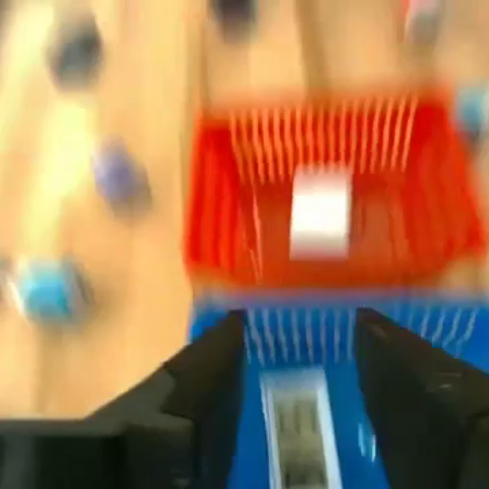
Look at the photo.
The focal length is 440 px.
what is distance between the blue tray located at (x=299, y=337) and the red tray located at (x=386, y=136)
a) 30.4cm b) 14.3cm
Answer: b
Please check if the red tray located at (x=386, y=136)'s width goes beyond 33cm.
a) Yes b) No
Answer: b
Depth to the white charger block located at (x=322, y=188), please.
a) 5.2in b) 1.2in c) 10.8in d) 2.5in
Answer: c
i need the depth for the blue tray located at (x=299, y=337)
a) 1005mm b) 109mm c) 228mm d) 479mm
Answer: c
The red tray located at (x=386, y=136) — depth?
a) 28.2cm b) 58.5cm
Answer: a
